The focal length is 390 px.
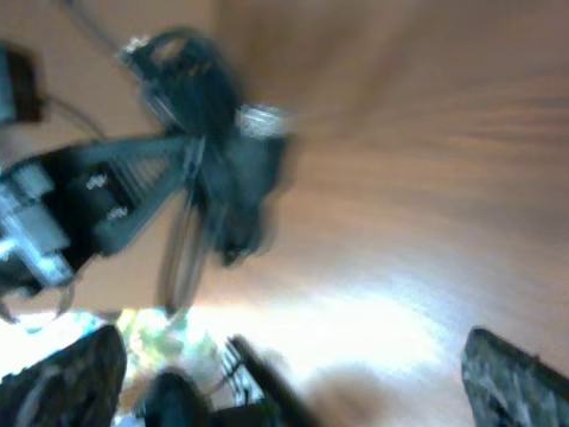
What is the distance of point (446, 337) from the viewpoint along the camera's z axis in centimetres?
28.5

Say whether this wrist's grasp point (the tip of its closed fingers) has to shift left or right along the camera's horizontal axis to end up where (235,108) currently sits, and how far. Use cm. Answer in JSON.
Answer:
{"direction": "left", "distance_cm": 3.1}

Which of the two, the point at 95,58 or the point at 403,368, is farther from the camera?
the point at 95,58

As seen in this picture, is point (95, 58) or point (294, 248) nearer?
point (294, 248)

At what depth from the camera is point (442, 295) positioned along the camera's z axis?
11.37 inches

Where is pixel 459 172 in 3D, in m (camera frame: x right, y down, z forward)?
(0.129, -0.030, 0.280)

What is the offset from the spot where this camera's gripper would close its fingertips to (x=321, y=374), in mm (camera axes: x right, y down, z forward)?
(40, 146, 336)

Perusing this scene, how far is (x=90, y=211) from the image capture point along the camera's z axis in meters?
0.223

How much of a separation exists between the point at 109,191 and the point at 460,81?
0.255 meters

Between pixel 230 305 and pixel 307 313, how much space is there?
0.274m

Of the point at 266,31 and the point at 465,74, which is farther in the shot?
the point at 266,31

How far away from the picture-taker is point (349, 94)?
409 mm

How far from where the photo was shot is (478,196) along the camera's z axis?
0.265 metres

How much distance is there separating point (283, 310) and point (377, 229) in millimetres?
214

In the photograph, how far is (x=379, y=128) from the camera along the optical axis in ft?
1.184

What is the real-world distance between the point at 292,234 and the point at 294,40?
265 millimetres

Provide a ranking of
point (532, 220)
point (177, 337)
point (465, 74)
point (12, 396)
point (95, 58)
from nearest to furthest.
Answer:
1. point (12, 396)
2. point (532, 220)
3. point (465, 74)
4. point (95, 58)
5. point (177, 337)

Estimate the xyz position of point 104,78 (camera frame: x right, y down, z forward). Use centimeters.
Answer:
(-40.2, -30.2, 86.8)

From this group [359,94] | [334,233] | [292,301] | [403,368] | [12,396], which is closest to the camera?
[12,396]

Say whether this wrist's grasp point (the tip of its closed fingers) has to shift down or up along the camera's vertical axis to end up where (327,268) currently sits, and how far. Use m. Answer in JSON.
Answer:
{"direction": "down", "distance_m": 0.027}

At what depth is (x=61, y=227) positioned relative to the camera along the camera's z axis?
206 mm

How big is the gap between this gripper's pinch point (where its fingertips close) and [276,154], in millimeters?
149

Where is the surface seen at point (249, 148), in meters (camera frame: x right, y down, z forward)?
(-0.020, -0.038, 0.227)

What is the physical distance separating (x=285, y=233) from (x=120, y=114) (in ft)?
1.927

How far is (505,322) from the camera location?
244 millimetres

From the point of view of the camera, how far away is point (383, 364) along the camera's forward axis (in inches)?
13.54

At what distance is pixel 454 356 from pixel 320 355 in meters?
0.185
